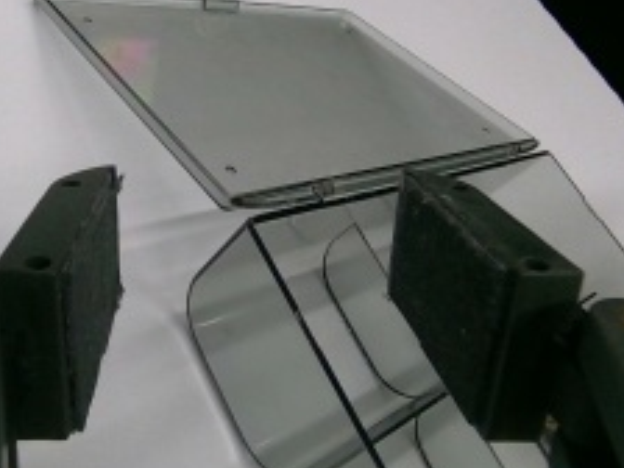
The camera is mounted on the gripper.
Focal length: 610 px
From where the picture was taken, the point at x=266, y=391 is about 15.5 cm away.
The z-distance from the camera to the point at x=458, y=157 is 23.0 cm.
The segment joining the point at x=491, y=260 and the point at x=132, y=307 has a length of 12.2 cm.
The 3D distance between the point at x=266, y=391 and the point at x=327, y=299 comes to 6.4 cm.
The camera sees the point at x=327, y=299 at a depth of 21.4 cm.
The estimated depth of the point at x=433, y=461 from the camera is 20.6 cm.
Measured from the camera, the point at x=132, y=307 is 16.7 cm away.
